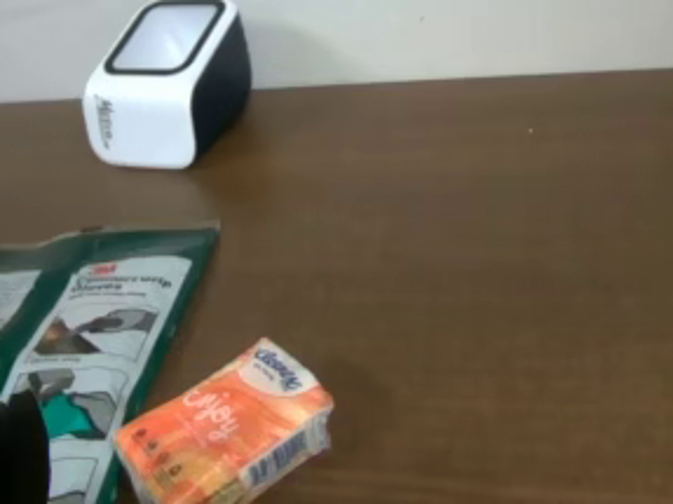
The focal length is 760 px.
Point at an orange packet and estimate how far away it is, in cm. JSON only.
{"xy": [207, 448], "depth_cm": 28.2}
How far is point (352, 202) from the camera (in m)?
0.48
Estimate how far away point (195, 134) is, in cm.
53.0
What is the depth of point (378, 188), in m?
0.49
